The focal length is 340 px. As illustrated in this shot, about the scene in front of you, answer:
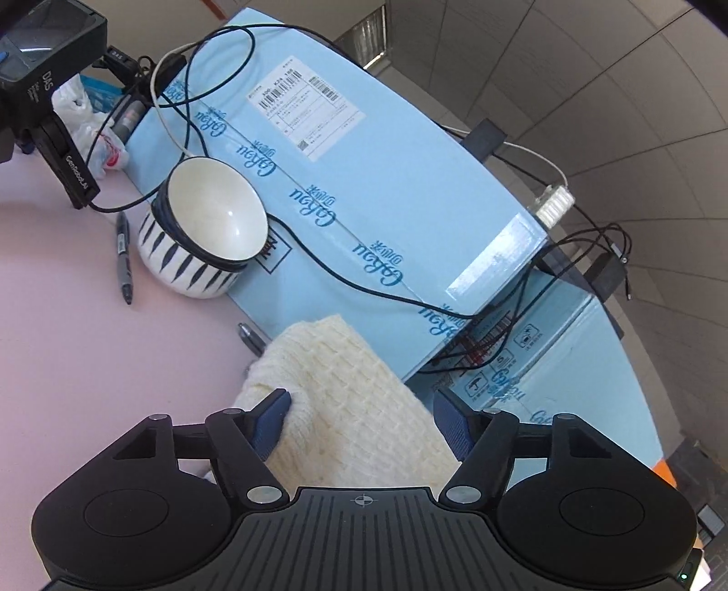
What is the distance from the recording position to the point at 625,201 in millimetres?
2127

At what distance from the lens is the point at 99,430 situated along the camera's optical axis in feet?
0.394

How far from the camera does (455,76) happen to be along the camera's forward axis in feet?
8.945

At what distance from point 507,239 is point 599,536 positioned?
28.4 cm

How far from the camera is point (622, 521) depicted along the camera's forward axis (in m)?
0.042

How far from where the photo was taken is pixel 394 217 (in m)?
0.300

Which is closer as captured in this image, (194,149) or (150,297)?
(150,297)

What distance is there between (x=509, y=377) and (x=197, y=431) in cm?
29.7

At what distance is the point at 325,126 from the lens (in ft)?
0.967

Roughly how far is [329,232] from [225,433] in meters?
0.251

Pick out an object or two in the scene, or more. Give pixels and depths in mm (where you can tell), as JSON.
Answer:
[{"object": "pink table", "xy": [68, 355]}, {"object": "striped white bowl", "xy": [204, 232], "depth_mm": 267}, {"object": "pen", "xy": [122, 254], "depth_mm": 216}]

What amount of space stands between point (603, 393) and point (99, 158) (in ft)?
2.052

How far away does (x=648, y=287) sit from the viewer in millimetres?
2698

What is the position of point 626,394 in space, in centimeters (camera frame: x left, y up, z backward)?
(-33.2, -10.5, -33.3)

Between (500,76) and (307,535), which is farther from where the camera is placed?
(500,76)

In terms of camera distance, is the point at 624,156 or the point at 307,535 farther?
the point at 624,156

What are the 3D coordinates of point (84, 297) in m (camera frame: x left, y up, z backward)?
(0.183, 0.010, -0.165)

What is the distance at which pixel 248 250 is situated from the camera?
280 millimetres
